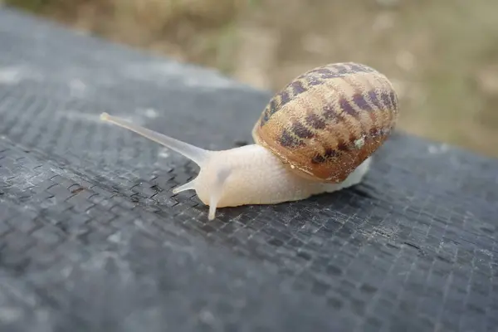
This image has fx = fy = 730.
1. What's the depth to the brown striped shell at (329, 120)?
149 millimetres.
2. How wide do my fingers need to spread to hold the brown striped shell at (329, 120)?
30 millimetres.
